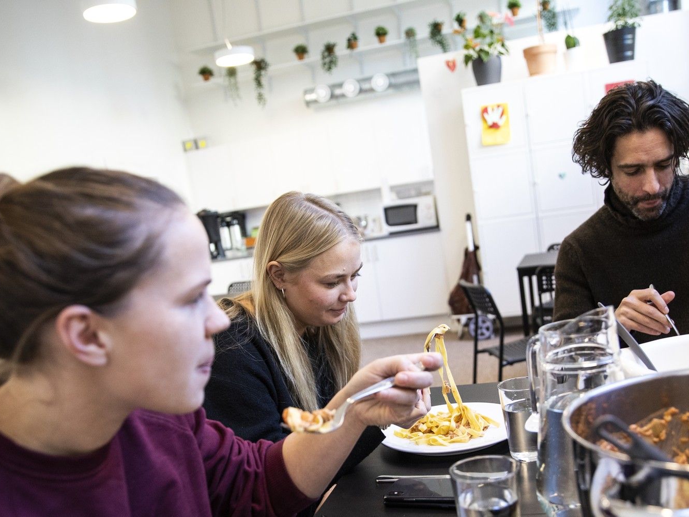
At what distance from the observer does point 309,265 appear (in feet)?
5.14

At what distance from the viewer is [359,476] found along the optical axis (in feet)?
3.81

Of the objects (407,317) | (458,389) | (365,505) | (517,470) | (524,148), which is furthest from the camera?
(407,317)

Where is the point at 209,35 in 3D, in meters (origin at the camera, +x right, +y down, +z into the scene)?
(-1.48, -2.46, 7.49)

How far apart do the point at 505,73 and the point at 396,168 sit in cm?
157

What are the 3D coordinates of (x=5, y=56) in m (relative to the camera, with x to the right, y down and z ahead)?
(-2.62, -1.57, 5.40)

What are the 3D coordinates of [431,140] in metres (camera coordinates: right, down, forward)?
(0.77, -1.04, 5.85)

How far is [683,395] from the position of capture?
2.38 feet

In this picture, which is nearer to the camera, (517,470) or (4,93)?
(517,470)

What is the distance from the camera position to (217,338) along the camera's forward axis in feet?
4.74

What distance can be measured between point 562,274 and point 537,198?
3.56 m

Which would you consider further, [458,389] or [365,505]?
[458,389]

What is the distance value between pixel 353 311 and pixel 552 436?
102 cm

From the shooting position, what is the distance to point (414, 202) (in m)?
6.23

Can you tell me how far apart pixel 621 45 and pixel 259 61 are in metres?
3.60

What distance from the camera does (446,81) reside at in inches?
225

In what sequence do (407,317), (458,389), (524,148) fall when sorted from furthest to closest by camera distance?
1. (407,317)
2. (524,148)
3. (458,389)

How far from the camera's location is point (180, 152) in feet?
24.3

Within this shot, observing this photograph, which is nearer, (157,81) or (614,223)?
(614,223)

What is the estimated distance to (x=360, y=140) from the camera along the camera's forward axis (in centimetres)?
682

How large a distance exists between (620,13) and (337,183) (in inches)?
123

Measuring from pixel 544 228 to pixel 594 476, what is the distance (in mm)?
4982

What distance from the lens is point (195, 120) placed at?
7727 millimetres
